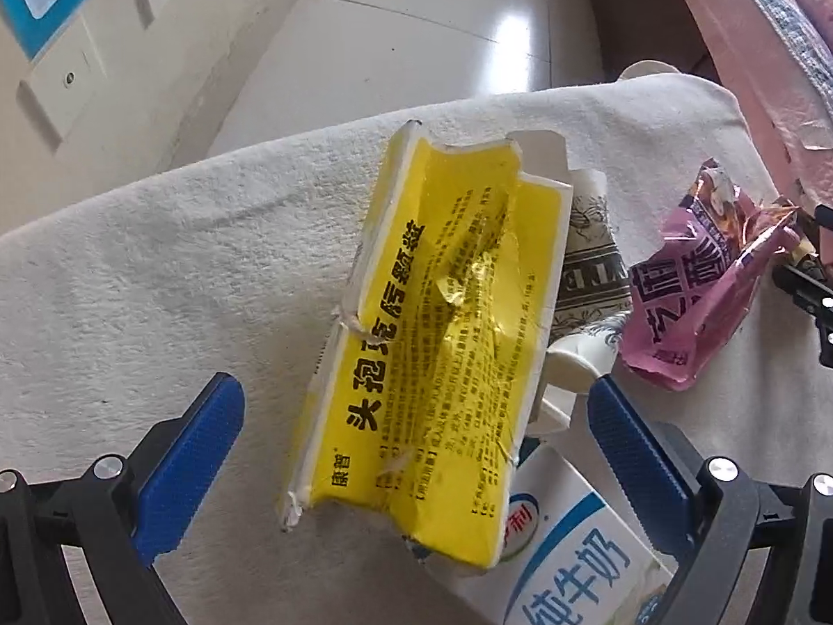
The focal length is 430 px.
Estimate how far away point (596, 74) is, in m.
0.91
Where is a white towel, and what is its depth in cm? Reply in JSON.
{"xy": [102, 279], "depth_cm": 13.0}
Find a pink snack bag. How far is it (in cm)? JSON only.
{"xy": [694, 293], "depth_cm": 14.0}
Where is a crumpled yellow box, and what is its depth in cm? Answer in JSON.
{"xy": [438, 349], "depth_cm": 9.8}
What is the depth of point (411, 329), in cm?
10.3
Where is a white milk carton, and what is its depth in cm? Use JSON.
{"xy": [569, 578], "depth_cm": 9.6}
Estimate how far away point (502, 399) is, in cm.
10.0
